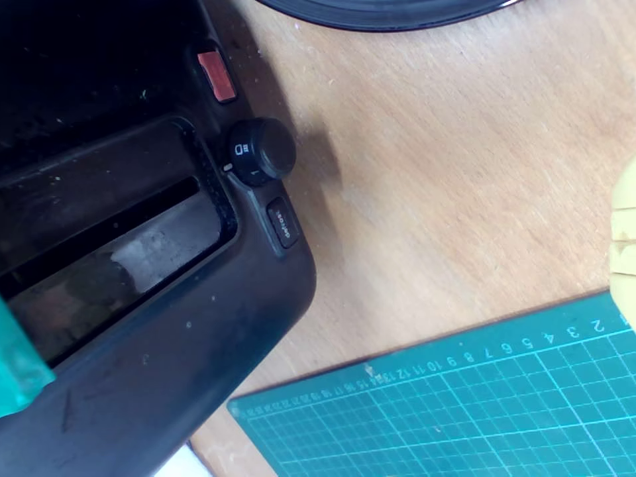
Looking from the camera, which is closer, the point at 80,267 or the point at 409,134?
the point at 80,267

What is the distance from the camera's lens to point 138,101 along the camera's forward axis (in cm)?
23.9

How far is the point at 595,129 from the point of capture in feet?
0.781

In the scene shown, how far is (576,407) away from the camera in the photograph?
1.009ft

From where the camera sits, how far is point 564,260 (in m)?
0.274

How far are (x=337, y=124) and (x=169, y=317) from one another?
160 millimetres

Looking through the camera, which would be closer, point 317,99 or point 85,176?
point 85,176

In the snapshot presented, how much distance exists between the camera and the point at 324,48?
297 millimetres

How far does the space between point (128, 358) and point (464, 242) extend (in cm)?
19.9

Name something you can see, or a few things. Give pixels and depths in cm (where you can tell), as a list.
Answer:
- small button (283, 223)
- red button (217, 74)
- round black dial (262, 151): 27.2 cm

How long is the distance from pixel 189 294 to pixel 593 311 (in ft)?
0.726

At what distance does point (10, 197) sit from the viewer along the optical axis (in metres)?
0.188

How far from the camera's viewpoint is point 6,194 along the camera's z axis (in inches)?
7.35

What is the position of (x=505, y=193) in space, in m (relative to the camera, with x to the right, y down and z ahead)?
(0.106, -0.025, 0.276)

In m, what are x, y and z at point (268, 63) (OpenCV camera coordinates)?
(-0.032, -0.113, 0.324)

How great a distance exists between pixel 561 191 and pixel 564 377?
12.2 cm

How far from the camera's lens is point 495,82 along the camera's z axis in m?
0.254

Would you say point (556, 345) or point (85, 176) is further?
point (556, 345)
